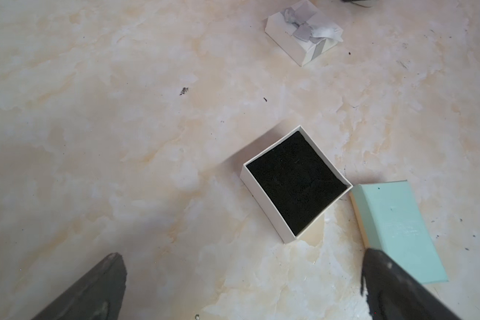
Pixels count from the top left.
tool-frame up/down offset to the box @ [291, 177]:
55 mm down
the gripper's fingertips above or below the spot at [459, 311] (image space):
above
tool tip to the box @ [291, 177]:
142 mm
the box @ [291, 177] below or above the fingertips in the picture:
above
